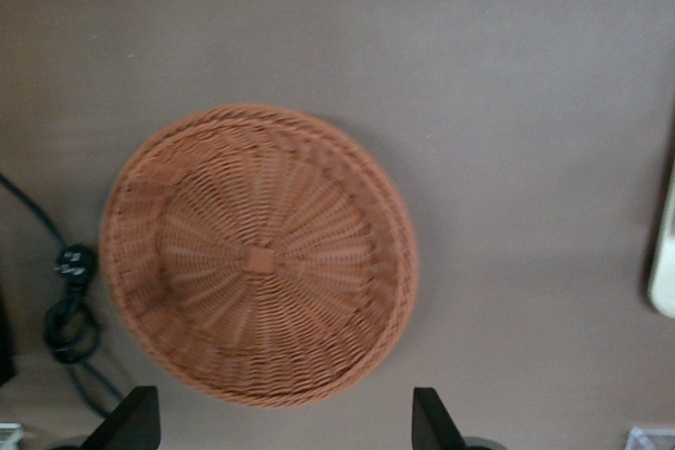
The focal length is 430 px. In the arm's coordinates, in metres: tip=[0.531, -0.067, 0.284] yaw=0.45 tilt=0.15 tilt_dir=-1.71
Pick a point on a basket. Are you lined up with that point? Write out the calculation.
Basket: pixel (257, 254)
Spot straight below the gripper: (329, 228)
Gap right in the image ≈ -0.074 m
Gap up in the image ≈ -0.029 m
Image right, in the arm's axes = (cos(yaw), sin(yaw)) = (cos(0.45), sin(0.45)) = (0.900, 0.435)
Image up, in the arm's axes = (-sin(yaw), cos(yaw)) = (-0.435, 0.900)
Move = gap right × image right + gap up × image up = -0.074 × (0.900, 0.435) + (-0.029) × (-0.435, 0.900) = (-0.054, -0.058) m
Goal = tip + move = (0.531, -0.067) + (-0.054, -0.058) = (0.477, -0.125) m
Distance to move = √((-0.054)² + (-0.058)²) = 0.079 m
Lined up (within 0.02 m)? 0.079 ≥ 0.02, so no
